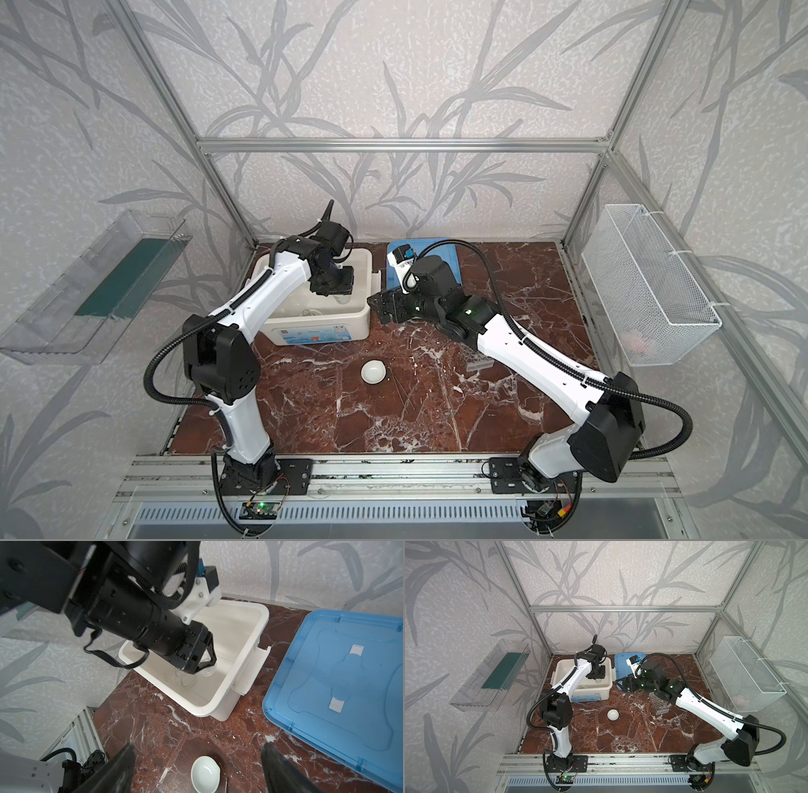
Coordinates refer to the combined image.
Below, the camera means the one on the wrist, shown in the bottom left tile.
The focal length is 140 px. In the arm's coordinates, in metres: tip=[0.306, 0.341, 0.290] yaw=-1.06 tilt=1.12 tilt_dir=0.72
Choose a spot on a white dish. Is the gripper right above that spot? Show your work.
White dish: at (204, 773)
Where the gripper would land: (245, 766)
Offset right in the picture ≈ -0.087 m
Offset up in the picture ≈ -0.012 m
Picture right, in the arm's axes = (cos(yaw), sin(yaw)) = (cos(-1.06), sin(-1.06)) = (0.489, -0.872)
Picture up, in the arm's axes = (-sin(yaw), cos(yaw)) = (0.872, 0.489)
Move = offset right × picture right + offset up × picture up = -0.087 × (0.489, -0.872) + (-0.012) × (0.872, 0.489) = (-0.053, 0.070) m
Target = tip + move = (0.306, 0.341) + (-0.053, 0.070) = (0.253, 0.411) m
Length of the move = √((-0.053)² + 0.070²) = 0.088 m
Lined up (within 0.02 m)? 0.088 ≥ 0.02, so no
